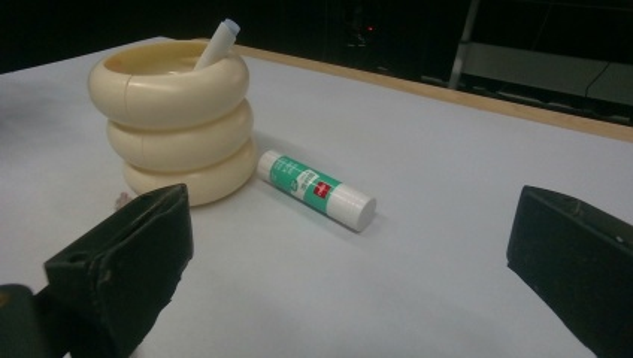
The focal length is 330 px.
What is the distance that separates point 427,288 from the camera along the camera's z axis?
0.621 feet

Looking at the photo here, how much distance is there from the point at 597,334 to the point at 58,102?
1.662 ft

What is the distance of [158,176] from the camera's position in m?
0.219

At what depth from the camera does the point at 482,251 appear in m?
0.212

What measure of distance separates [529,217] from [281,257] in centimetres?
15.4

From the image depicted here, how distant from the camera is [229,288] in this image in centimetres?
18.9

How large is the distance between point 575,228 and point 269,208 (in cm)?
19.9

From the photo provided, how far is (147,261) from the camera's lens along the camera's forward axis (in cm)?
6.7

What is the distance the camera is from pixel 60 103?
38.8 cm

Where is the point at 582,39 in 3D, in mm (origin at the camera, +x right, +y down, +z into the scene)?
(1164, -607, 1406)

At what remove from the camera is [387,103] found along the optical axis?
39.6 centimetres

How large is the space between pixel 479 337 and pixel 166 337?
161mm

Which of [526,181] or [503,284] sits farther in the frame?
[526,181]

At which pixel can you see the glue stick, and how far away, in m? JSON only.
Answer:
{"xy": [317, 188], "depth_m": 0.230}

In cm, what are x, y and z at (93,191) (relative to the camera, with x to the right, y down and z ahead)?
(-17.8, 1.0, 25.7)

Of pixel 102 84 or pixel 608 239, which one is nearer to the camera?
pixel 608 239

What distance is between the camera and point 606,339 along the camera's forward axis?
62mm

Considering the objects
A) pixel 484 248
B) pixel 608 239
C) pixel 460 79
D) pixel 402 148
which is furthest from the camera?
pixel 460 79
